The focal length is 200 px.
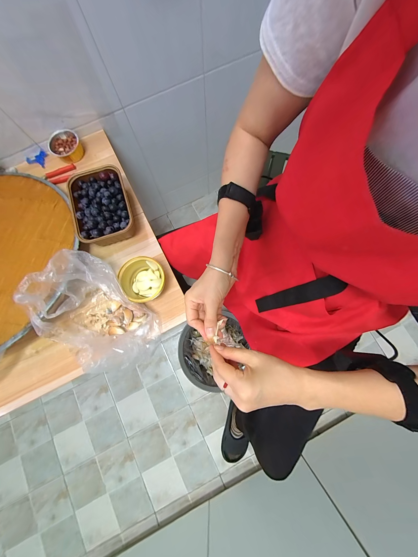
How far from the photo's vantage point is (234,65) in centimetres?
57.0

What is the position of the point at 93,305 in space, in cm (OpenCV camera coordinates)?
(-26.8, 6.2, 46.4)

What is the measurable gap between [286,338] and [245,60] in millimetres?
775

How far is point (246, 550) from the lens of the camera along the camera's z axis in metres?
0.580

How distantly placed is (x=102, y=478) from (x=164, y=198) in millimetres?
1264

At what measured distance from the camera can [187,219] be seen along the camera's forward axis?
1.106 metres

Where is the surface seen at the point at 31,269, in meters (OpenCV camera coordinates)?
(-0.379, -0.018, 0.425)

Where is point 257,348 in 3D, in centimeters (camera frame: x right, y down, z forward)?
(14.6, 21.0, 60.0)

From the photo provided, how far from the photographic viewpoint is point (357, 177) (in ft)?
0.579

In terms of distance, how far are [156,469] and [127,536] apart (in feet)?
0.838

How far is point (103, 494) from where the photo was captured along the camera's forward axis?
831mm

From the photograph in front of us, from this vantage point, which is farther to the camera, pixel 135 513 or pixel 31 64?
pixel 135 513

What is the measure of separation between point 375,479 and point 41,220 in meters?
1.085

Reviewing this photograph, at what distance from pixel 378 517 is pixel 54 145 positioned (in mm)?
1213

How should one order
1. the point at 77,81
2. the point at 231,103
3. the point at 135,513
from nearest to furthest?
1. the point at 77,81
2. the point at 231,103
3. the point at 135,513

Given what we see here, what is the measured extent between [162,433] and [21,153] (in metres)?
1.103

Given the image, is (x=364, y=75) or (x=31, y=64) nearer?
(x=364, y=75)

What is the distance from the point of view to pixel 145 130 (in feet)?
2.047

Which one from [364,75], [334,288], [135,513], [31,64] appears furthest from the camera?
[135,513]

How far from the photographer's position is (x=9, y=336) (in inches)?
15.13

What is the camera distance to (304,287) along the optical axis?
0.338 metres

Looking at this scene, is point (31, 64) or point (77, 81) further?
point (77, 81)

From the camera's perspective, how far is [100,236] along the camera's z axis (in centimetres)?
43.6
